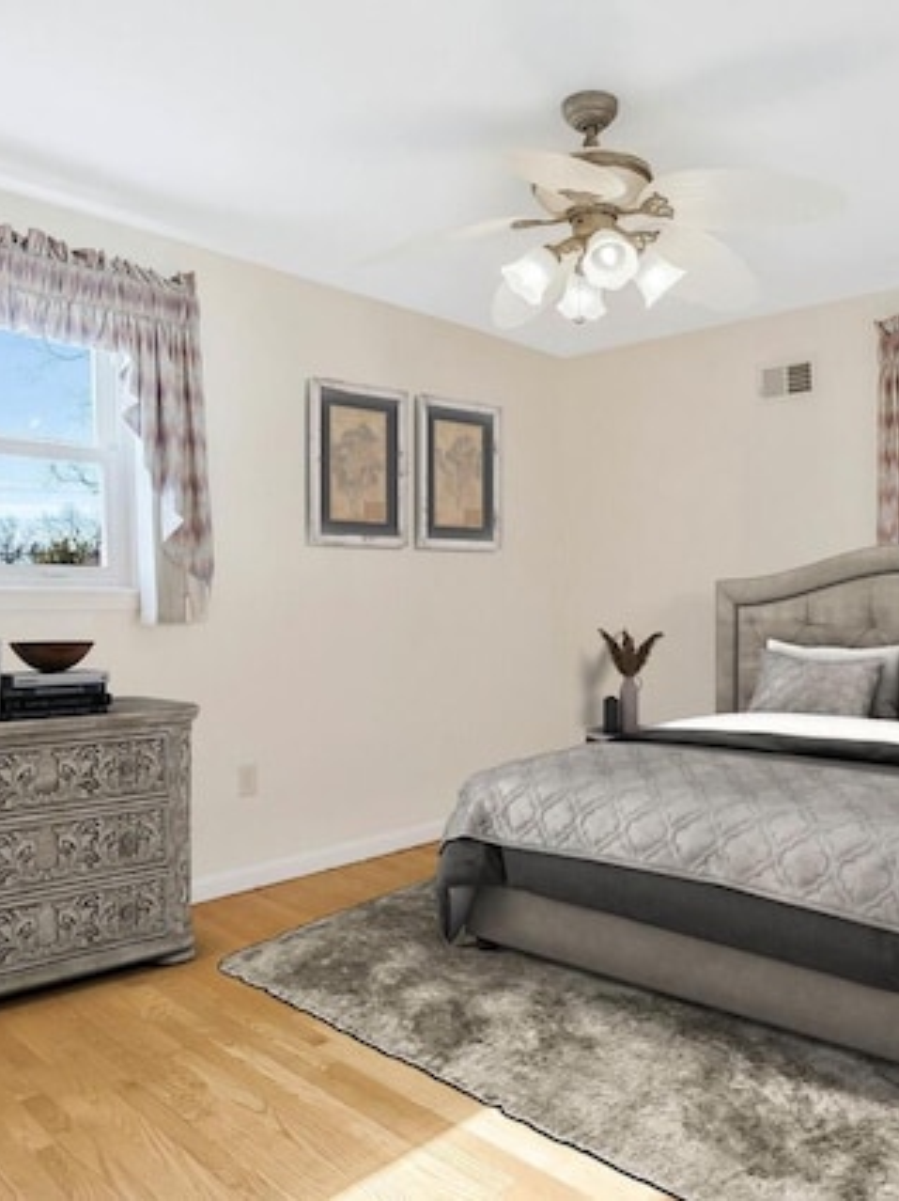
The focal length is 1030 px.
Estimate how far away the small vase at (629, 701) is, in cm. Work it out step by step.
Edges: (629, 676), (629, 733)
Physical size ≈ 26.5 cm
Size in pixels = 733 - 676 = 57 px
Distance from the camera = focal length * physical size / size in pixels = 1030 * 26.5 / 57 = 478.9 cm
